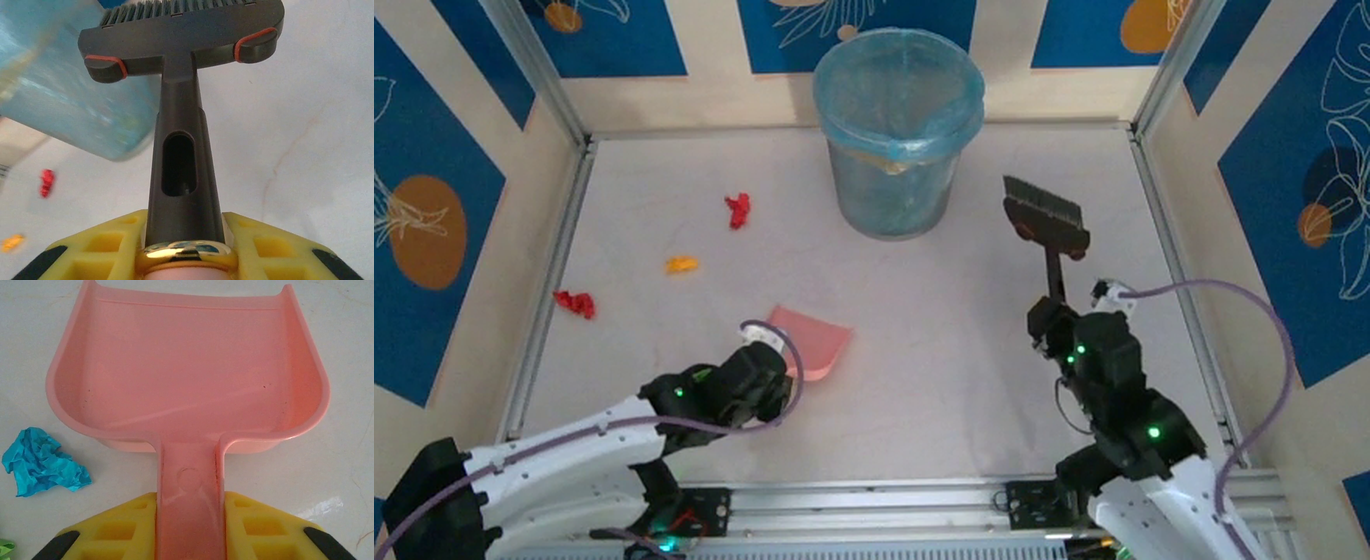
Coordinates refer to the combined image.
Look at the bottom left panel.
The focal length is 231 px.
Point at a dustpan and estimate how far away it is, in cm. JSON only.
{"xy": [187, 379], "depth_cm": 14.6}
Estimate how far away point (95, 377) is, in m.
0.141
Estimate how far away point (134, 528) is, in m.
0.069
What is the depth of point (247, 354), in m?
0.151
